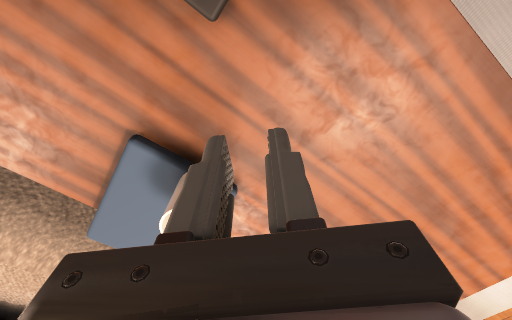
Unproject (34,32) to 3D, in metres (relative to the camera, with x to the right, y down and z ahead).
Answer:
(-0.294, -0.169, 0.337)

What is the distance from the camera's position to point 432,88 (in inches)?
14.80

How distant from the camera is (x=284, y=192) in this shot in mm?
95

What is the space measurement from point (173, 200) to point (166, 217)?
35 mm

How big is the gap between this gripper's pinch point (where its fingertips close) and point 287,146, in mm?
34

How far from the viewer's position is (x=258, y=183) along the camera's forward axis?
1.544ft

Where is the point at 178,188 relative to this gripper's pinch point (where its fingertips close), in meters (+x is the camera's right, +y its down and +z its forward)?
(-0.113, 0.048, 0.229)

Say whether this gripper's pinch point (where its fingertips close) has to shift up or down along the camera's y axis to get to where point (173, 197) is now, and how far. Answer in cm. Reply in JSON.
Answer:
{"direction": "down", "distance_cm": 5.9}

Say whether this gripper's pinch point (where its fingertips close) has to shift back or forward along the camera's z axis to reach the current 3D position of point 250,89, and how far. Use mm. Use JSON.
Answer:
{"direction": "forward", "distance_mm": 224}

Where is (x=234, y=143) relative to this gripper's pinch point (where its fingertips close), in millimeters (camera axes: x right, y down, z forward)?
(-32, -23, 273)

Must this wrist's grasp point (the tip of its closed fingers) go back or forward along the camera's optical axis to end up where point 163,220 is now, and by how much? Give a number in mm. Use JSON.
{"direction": "forward", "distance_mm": 202}

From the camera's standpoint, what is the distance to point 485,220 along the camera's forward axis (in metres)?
0.52

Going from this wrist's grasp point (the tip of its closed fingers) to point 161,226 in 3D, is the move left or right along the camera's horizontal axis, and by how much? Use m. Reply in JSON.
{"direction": "left", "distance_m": 0.128}

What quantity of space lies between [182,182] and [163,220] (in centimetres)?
6.4

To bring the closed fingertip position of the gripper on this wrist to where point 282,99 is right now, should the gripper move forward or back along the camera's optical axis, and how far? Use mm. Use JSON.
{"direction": "forward", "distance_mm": 232}

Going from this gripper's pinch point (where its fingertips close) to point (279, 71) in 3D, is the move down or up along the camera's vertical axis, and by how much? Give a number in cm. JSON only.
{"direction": "up", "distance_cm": 12.2}

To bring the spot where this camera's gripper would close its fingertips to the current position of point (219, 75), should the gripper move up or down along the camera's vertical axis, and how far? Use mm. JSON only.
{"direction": "up", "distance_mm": 117}

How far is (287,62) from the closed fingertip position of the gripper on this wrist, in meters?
0.25

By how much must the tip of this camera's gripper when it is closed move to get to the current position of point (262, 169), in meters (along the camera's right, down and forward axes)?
(0.015, 0.022, 0.301)
